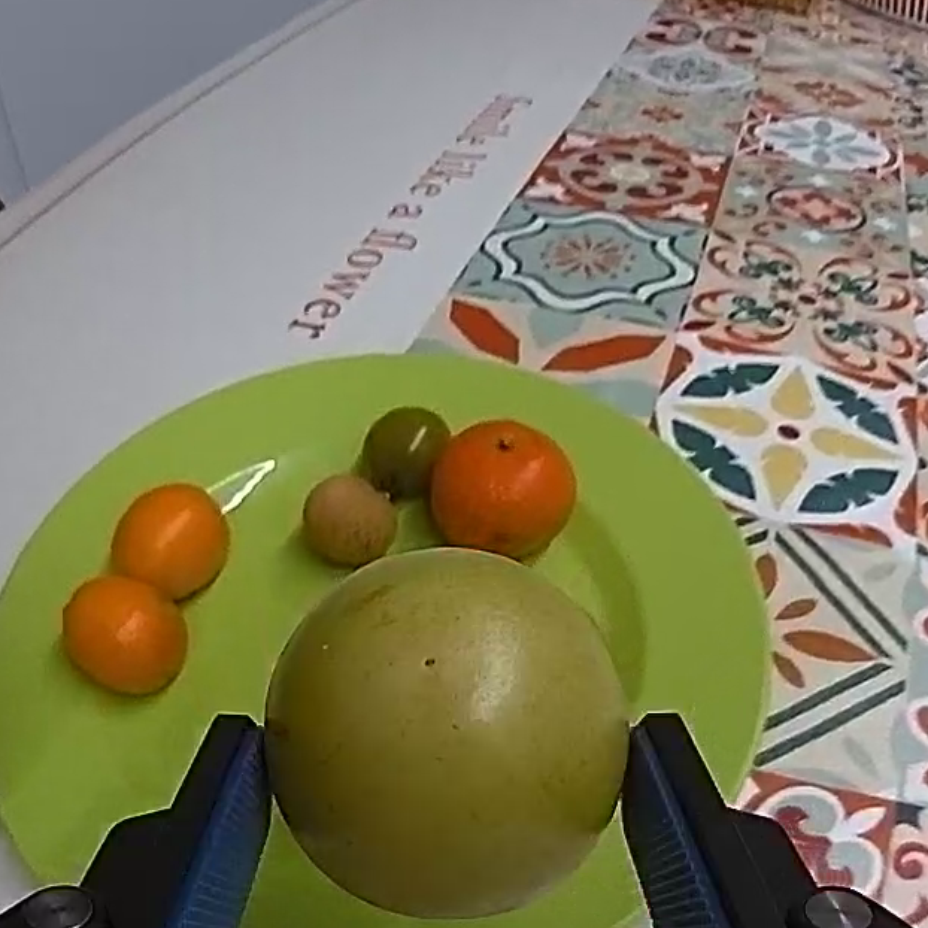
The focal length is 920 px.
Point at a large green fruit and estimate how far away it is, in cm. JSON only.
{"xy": [445, 703], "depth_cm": 9.9}
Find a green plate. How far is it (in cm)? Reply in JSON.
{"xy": [652, 555], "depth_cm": 25.7}
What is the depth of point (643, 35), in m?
0.634
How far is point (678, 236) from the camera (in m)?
0.411
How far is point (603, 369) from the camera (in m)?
0.342
